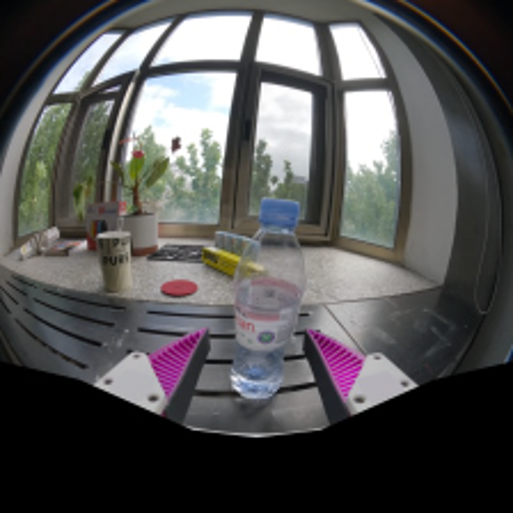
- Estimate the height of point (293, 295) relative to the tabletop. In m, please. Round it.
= 0.14
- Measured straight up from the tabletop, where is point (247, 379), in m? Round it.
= 0.04
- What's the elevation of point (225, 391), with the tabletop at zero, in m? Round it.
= 0.00
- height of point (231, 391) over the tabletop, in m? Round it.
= 0.00
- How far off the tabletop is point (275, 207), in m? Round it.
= 0.21
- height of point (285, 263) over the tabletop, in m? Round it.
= 0.17
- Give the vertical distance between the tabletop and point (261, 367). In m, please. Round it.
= 0.06
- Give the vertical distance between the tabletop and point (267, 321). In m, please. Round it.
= 0.12
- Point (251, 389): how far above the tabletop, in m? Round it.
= 0.02
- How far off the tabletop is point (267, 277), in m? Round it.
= 0.16
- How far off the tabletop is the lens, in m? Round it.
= 0.21
